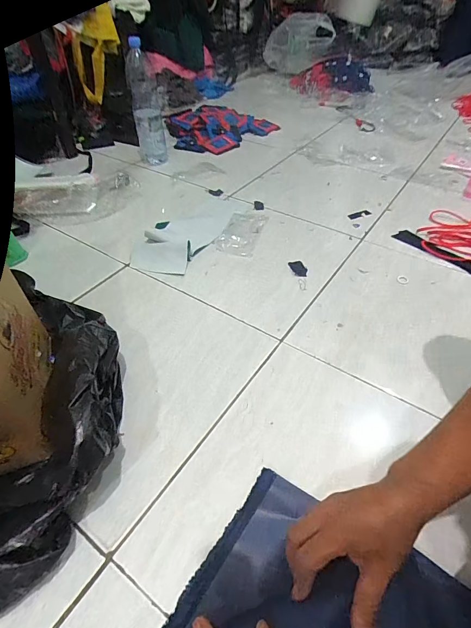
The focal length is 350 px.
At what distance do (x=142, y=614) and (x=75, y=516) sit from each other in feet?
0.447

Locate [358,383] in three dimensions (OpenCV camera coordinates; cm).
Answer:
(20.1, 11.3, 57.4)

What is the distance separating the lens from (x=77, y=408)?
0.394m

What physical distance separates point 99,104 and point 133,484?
4.362 ft

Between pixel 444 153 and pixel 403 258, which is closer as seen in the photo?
pixel 403 258

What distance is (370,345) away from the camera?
632 mm

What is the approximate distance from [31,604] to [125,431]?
202 millimetres

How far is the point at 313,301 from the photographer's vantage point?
0.702 m

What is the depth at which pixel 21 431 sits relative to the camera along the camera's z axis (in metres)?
0.431

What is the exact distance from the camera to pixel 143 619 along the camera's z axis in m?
0.369

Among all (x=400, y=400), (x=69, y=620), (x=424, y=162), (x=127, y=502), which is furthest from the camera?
(x=424, y=162)

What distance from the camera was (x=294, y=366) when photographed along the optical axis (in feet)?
1.961

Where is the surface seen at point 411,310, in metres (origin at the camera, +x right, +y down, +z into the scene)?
(0.345, -0.007, 0.692)

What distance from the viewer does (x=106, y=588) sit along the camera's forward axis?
388 millimetres

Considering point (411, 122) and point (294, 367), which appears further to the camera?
point (411, 122)

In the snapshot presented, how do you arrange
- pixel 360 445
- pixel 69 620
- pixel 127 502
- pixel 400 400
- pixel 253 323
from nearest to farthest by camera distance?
pixel 69 620 → pixel 127 502 → pixel 360 445 → pixel 400 400 → pixel 253 323

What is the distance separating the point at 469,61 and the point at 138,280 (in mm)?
2177

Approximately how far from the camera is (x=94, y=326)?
53.0 centimetres

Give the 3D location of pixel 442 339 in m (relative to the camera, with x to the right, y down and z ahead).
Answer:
(0.373, 0.047, 0.635)

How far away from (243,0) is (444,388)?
5.945 feet

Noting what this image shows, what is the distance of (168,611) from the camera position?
0.374 m

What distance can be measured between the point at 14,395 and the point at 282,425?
1.156ft
